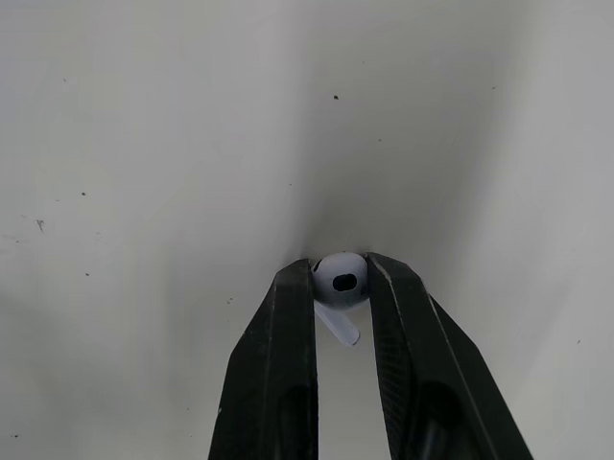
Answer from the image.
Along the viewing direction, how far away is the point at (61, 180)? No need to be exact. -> 83 mm
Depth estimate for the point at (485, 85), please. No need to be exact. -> 85 mm
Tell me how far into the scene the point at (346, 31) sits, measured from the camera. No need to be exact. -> 78 mm
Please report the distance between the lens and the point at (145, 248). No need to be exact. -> 91 mm
